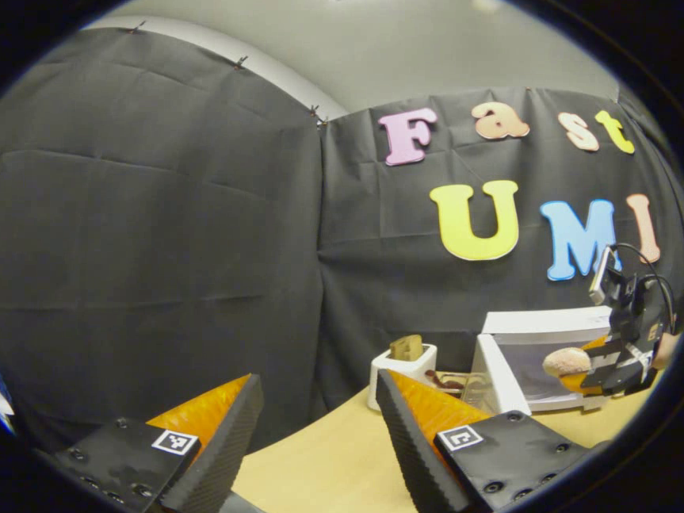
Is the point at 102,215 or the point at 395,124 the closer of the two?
the point at 102,215

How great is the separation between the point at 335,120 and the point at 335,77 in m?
1.584

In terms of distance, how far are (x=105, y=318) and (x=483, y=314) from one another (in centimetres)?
114.9

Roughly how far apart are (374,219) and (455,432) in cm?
103.0

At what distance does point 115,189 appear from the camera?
0.420 meters

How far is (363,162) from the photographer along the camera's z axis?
114.8 centimetres

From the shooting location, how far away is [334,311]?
1050 mm

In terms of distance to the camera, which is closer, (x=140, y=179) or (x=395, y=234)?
(x=140, y=179)

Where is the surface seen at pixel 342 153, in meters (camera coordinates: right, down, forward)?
(0.014, -0.599, 1.203)

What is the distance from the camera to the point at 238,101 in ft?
2.528

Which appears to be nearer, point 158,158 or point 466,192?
point 158,158

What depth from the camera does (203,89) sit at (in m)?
0.627

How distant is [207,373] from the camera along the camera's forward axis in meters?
0.590

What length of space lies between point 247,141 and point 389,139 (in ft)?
2.255

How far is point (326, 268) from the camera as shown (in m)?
1.099

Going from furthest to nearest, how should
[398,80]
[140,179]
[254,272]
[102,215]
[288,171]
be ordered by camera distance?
1. [398,80]
2. [288,171]
3. [254,272]
4. [140,179]
5. [102,215]

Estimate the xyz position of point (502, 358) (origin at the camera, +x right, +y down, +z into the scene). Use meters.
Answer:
(0.269, 0.185, 0.324)

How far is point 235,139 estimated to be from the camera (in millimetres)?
763

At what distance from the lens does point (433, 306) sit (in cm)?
88.9

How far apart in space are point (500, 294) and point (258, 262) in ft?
2.857

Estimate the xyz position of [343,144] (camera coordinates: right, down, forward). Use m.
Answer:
(0.021, -0.668, 1.218)

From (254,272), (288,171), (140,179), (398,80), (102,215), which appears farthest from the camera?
(398,80)

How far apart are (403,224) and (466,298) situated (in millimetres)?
413
